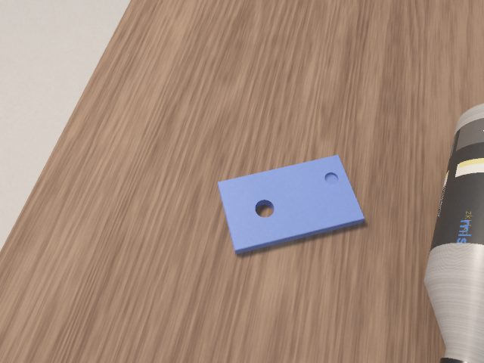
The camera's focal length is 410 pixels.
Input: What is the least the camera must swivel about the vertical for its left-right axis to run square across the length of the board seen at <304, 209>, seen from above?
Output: ~76 deg
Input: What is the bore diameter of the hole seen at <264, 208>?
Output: ~0.6 in
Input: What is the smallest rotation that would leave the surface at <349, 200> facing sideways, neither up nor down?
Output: ~90 deg
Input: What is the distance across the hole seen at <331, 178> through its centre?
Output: ~0.4 in
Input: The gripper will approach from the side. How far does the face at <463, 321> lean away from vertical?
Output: ~42 deg
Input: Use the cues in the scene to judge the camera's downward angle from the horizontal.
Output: ~63 deg
